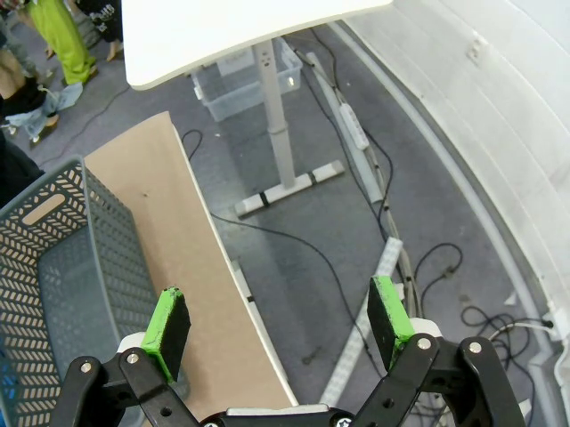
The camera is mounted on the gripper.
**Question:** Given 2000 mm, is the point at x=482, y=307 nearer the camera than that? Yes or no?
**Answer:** Yes.

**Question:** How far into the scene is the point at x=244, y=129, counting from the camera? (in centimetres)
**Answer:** 155.6 cm.

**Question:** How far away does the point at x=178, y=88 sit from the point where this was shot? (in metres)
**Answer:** 1.724 m.

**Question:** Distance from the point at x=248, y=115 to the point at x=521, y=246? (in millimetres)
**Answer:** 1435 mm.

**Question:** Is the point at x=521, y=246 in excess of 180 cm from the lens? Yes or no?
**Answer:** No.

